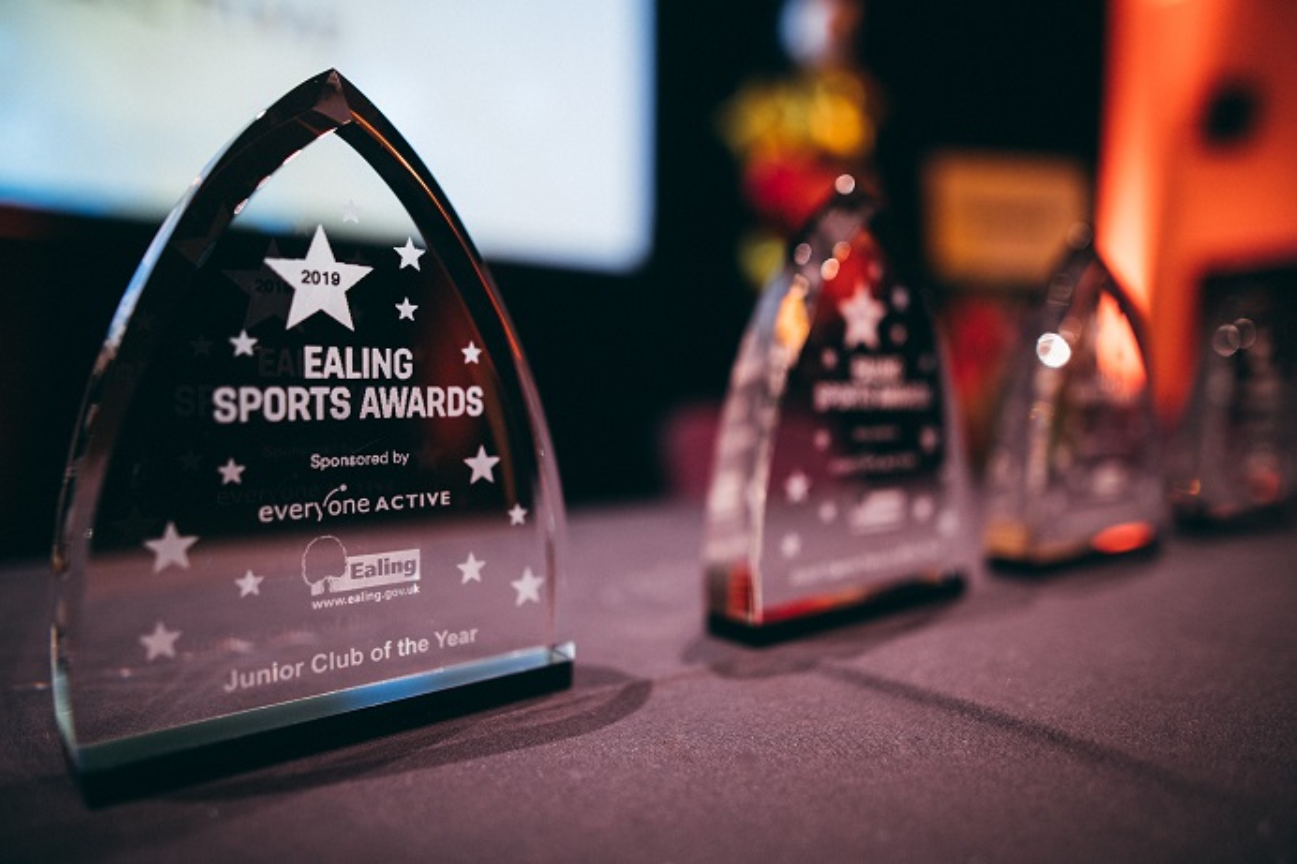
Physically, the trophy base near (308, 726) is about 13 centimetres in length.
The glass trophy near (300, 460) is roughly 13 centimetres across.
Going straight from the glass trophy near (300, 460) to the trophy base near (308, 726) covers 7 centimetres.
